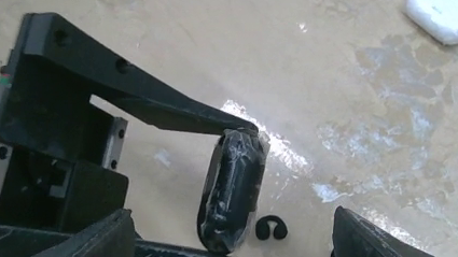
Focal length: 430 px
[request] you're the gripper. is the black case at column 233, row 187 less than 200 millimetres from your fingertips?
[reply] yes
